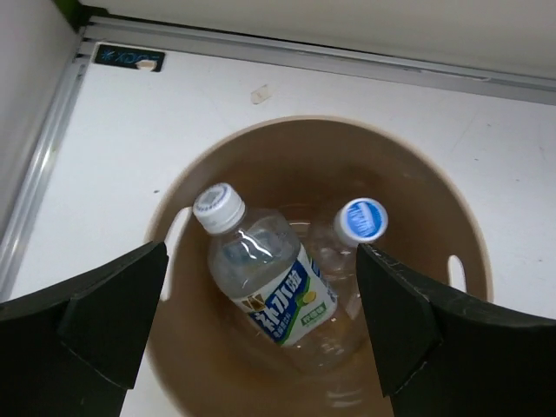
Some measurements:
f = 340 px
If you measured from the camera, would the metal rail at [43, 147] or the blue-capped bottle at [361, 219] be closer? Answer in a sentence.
I'd say the blue-capped bottle.
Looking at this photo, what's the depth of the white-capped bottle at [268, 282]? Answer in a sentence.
I'd say 22.5 centimetres.
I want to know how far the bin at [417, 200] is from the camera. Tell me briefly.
About 21.7 centimetres from the camera.
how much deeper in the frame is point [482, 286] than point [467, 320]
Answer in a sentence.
I'd say 11.5 centimetres.
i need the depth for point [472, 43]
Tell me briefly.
44.1 centimetres.
